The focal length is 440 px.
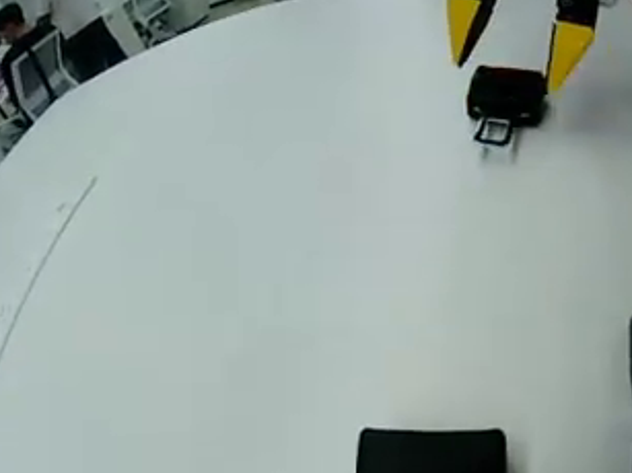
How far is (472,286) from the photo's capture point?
0.185 m

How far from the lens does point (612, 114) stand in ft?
0.799

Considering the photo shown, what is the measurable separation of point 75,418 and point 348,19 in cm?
46.7

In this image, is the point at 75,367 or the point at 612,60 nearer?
the point at 75,367

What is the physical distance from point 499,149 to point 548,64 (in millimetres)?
61

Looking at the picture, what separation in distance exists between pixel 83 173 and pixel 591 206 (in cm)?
45.7

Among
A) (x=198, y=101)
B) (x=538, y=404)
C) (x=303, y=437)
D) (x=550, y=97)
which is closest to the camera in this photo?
(x=538, y=404)

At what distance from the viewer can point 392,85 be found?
1.069ft

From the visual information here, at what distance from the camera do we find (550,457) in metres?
0.126

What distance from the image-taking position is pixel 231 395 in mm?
188

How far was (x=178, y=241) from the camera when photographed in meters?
0.276

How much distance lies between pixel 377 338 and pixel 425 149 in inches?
5.15

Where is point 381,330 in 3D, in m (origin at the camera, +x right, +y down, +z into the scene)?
(0.029, 0.041, 0.185)

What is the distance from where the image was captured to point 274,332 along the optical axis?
203 millimetres

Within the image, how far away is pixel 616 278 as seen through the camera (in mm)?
164

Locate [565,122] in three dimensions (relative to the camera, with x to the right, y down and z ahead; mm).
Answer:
(153, -84, 247)

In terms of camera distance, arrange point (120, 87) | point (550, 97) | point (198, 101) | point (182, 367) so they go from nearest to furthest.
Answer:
point (182, 367) → point (550, 97) → point (198, 101) → point (120, 87)

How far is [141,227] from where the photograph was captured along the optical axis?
30.5 centimetres

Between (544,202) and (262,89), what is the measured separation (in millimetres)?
274

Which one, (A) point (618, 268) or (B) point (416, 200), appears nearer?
(A) point (618, 268)

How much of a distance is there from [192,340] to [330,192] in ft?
0.370

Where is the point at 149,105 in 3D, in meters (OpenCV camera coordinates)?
(-0.199, -0.162, 0.478)

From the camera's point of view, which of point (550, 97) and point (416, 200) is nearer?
point (416, 200)
